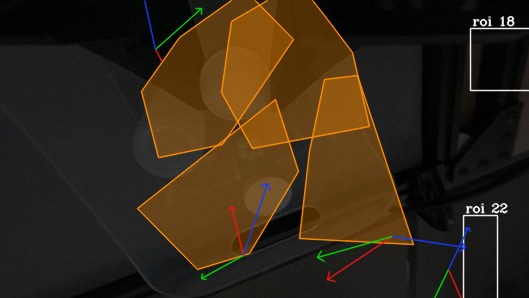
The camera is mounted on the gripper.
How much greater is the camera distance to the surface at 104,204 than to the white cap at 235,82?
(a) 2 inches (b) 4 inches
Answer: (b)
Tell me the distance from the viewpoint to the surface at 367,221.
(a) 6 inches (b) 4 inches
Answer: (a)
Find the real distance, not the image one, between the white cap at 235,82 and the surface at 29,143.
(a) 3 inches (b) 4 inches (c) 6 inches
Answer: (c)
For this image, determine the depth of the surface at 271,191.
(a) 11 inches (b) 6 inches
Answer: (b)
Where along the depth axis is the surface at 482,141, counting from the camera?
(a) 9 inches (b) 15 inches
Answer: (a)
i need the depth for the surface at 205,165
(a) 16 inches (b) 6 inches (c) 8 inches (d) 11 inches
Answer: (c)
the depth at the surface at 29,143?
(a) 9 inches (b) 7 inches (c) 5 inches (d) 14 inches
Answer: (b)
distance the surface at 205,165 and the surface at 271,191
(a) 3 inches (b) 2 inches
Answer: (a)
